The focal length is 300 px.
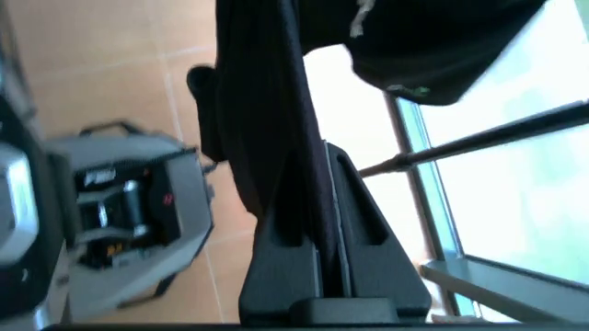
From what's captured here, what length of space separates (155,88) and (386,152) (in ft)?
3.286

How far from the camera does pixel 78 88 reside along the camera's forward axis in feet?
3.879

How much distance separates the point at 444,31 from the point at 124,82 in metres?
1.191

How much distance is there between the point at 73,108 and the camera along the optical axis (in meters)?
1.172

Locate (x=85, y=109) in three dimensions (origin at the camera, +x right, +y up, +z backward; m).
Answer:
(-0.807, 0.231, -1.177)

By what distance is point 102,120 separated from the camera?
1179 mm

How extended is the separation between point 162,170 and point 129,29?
679 millimetres

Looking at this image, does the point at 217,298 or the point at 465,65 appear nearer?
the point at 465,65

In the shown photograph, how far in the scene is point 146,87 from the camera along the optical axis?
1210 millimetres

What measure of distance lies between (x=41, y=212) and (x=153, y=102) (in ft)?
3.072

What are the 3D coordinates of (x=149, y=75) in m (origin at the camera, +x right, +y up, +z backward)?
(-0.569, 0.377, -1.216)

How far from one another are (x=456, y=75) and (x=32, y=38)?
1521 mm

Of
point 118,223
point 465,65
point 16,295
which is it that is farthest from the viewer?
point 118,223

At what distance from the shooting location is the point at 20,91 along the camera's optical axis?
1.252 feet

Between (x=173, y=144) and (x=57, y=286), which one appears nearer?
(x=57, y=286)

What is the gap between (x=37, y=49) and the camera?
1182 mm

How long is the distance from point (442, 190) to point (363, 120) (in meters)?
0.456

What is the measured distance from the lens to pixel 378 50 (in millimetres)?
519

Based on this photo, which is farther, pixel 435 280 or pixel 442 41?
pixel 435 280

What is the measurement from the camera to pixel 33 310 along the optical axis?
32.6 centimetres

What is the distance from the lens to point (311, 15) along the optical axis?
0.529 m

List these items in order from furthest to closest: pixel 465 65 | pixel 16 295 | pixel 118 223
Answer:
pixel 118 223, pixel 465 65, pixel 16 295

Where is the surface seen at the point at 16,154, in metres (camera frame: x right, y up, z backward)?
(-0.331, 0.017, -0.360)
